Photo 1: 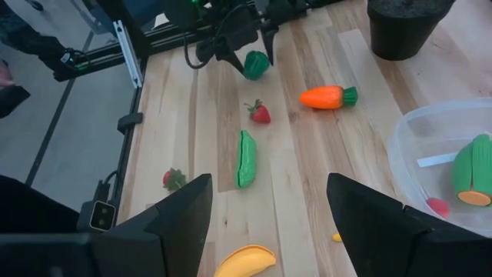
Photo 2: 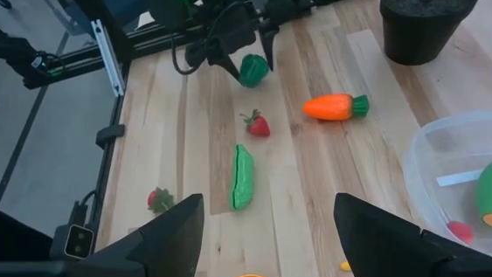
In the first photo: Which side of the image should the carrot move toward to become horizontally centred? left
